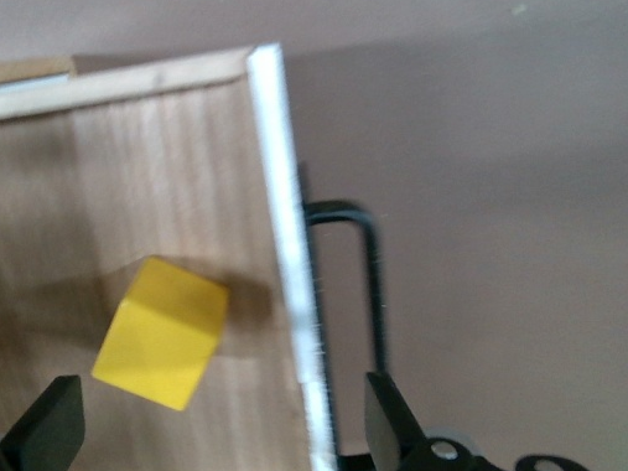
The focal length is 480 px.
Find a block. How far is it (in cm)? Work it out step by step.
Position in the image: (162, 332)
Edges: (139, 395), (190, 273)
Span in pixels = sqrt((190 - 139)^2 + (395 - 273)^2) = 132 px
Physical span ≈ 5.7 cm
Depth = focal length * physical span / span in pixels = 480 * 5.7 / 132 = 20.7 cm
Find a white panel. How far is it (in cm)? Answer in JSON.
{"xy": [290, 304], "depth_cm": 18.4}
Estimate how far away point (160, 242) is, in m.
0.229
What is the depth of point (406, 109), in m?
0.339
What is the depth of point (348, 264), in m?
0.384
